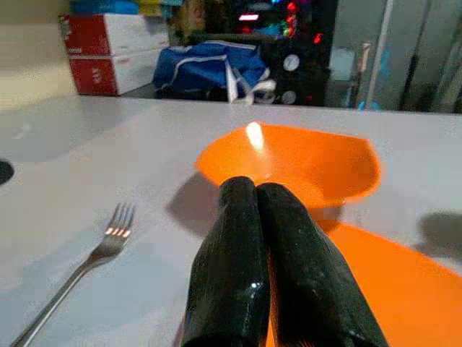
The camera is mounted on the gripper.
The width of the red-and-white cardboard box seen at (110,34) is 11.1 cm.
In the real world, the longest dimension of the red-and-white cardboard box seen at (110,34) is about 33.7 cm.
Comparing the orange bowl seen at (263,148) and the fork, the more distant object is the orange bowl.
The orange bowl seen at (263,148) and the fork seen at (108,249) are 21.8 cm apart.
